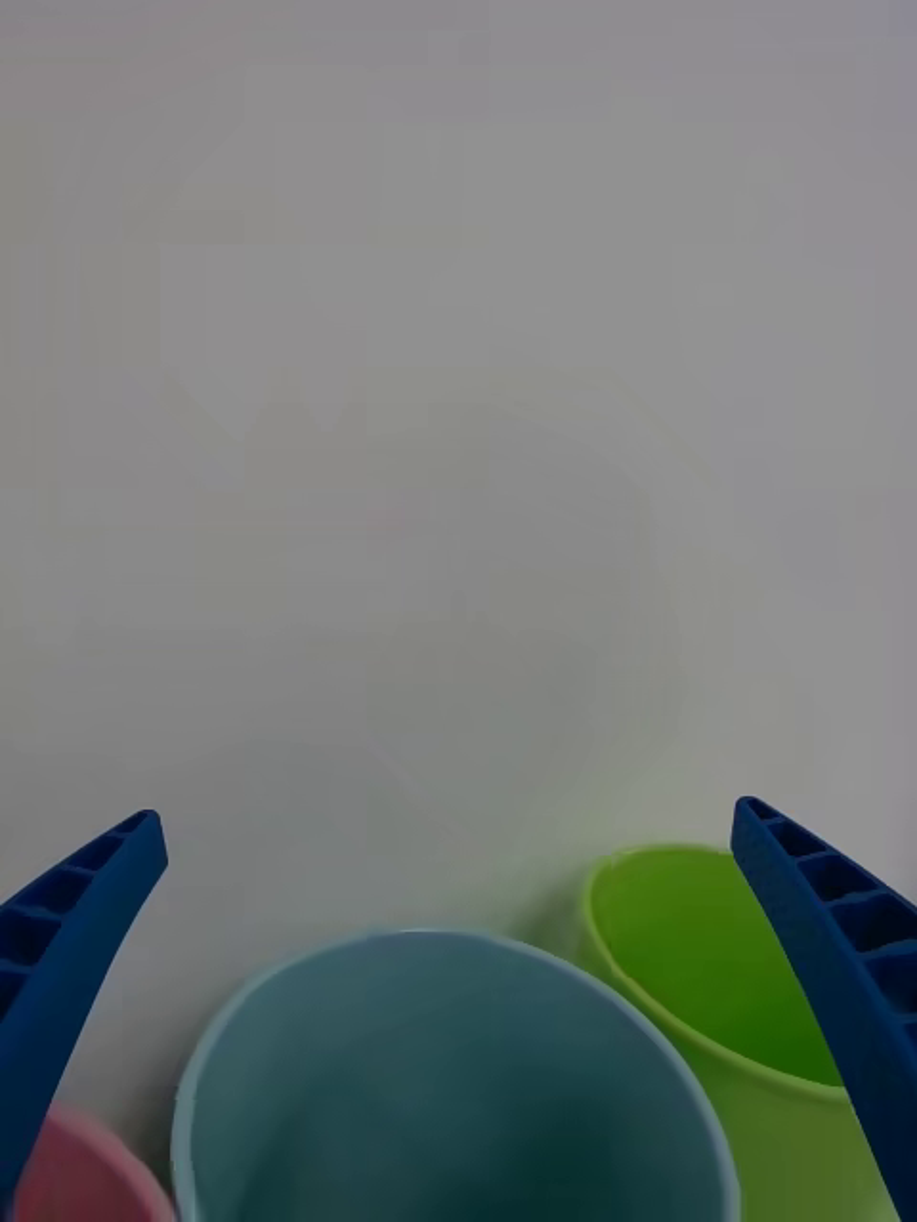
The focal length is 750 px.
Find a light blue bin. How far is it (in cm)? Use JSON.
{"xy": [381, 1075], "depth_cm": 30.4}
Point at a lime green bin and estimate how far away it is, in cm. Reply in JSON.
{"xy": [686, 940], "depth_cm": 41.6}
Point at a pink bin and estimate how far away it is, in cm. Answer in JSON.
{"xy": [71, 1169], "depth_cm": 19.9}
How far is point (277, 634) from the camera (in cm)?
26.0
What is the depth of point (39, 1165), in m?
0.20
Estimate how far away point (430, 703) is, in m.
0.31
